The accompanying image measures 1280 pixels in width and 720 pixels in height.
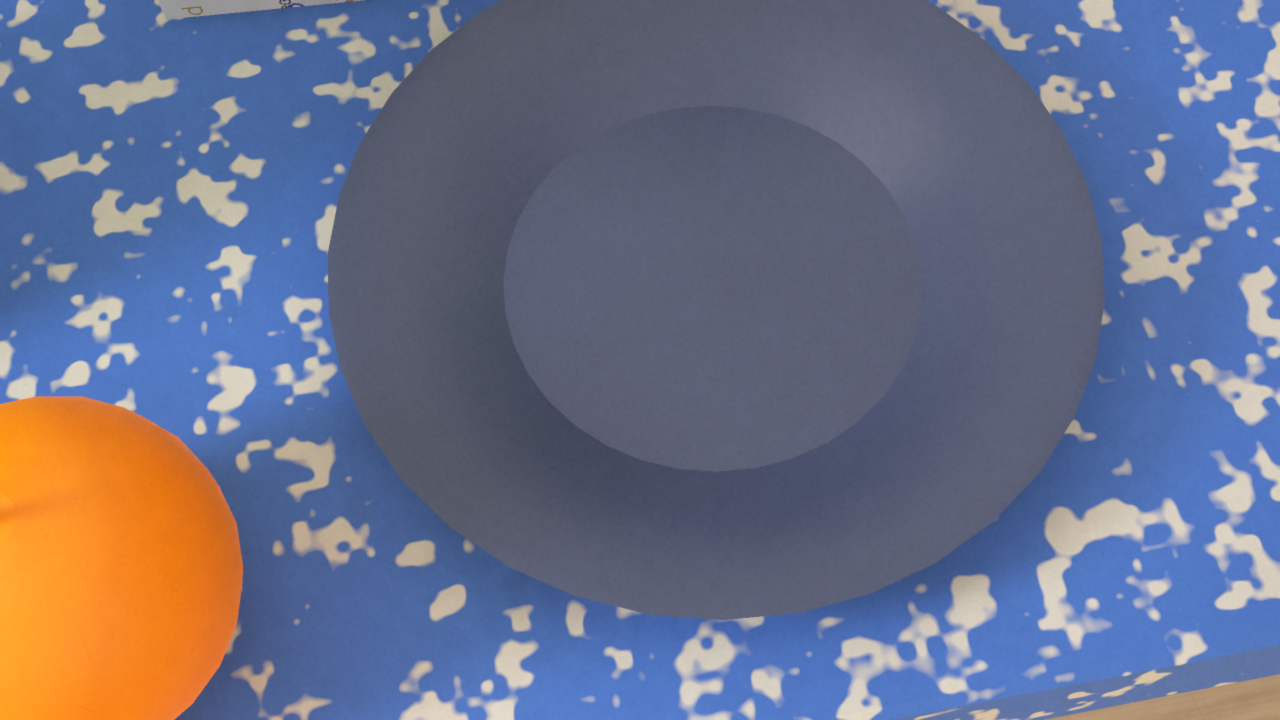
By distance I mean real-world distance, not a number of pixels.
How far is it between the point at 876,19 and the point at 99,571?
19.3 centimetres

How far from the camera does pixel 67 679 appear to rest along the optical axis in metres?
0.246

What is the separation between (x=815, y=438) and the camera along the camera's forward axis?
0.308 meters

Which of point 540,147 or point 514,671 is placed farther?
point 540,147

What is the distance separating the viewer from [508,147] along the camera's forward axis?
334 mm

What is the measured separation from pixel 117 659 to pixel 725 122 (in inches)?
6.56

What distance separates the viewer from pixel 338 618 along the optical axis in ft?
0.978

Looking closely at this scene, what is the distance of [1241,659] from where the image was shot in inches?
11.78

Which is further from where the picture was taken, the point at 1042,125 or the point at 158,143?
the point at 158,143

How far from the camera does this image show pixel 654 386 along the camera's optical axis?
1.029ft

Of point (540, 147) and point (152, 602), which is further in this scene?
point (540, 147)

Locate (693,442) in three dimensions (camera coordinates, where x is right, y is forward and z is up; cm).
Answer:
(1.0, 30.8, -1.6)

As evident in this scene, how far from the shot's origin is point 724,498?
0.299 m

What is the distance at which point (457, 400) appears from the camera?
1.000ft

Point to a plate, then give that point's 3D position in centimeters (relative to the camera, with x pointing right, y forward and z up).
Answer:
(716, 294), at (1.5, 32.3, 1.3)

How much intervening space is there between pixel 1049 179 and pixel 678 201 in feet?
0.245

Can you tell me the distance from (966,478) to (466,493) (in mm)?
91

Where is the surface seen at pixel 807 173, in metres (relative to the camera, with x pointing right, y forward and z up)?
(0.035, 0.335, 0.039)
